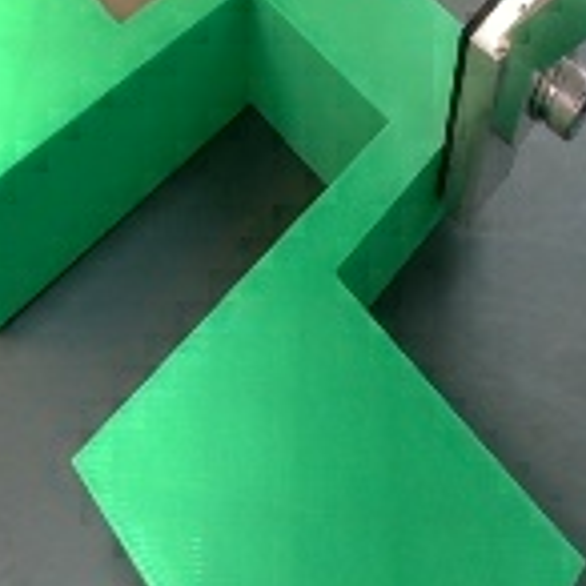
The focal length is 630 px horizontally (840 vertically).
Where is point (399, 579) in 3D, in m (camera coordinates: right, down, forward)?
(0.017, 0.033, 0.100)

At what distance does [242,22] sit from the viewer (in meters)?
0.157

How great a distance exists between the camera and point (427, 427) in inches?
4.31

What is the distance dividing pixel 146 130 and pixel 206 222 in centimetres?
2.3

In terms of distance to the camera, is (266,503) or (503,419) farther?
(503,419)

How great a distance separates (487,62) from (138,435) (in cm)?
7.8

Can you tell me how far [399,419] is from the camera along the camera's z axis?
11.0 cm

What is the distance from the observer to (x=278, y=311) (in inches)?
4.59

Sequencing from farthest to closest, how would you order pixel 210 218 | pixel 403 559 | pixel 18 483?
pixel 210 218
pixel 18 483
pixel 403 559

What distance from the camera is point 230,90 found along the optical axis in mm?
165

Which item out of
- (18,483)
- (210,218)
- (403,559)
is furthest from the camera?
(210,218)

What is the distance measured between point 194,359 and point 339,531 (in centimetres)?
3.3

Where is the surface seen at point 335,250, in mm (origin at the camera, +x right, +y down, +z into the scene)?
(8, -6, 122)

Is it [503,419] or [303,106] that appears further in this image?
[303,106]

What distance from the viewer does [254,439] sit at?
0.352ft

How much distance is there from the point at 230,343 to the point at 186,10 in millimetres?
67

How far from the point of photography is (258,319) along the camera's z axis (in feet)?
0.380

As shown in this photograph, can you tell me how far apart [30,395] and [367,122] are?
84mm

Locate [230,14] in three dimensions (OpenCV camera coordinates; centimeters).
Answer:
(-1.5, -5.2, 15.1)

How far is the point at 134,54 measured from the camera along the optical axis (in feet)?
0.456

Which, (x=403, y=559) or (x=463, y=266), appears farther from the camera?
(x=463, y=266)

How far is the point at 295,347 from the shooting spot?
0.374ft

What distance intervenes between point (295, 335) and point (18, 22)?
86 millimetres
